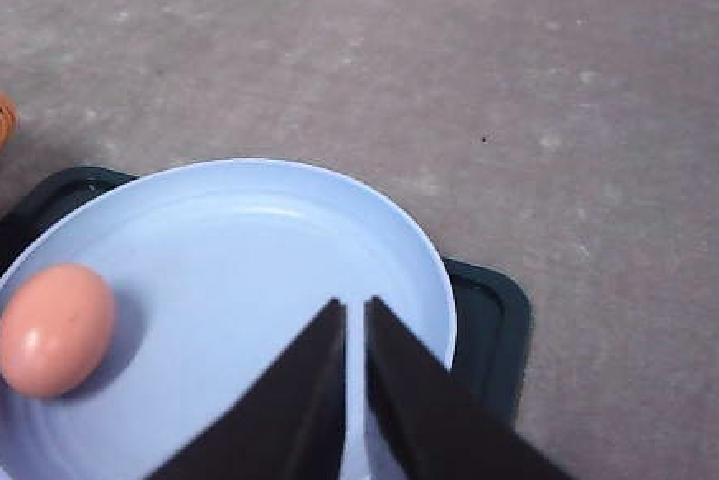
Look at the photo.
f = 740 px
Question: If the image centre were the origin and the x-axis pointed right, would the plate at (239, 276)'s x value be negative or positive?
[a] positive
[b] negative
Answer: b

Question: After turning this image 90 degrees to the right, is the egg at (55, 329) in the bottom or top half?
[a] bottom
[b] top
Answer: b

Question: If the photo were mistakenly rotated 180 degrees and then flipped left-to-right, which side of centre would the egg at (55, 329) be on, left or right?
[a] left
[b] right
Answer: a

